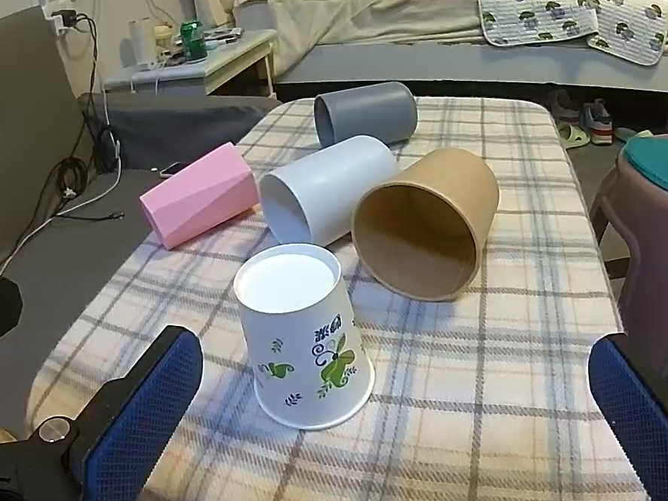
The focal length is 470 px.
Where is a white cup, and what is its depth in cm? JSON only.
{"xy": [323, 189], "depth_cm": 33.5}
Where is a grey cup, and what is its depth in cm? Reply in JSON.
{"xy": [366, 114], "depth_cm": 48.5}
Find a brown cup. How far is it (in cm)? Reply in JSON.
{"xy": [426, 223], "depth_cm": 37.0}
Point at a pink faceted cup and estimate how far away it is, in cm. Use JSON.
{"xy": [200, 195], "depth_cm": 36.7}
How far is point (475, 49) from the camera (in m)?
1.476
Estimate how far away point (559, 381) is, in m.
0.243
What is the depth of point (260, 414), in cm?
23.4
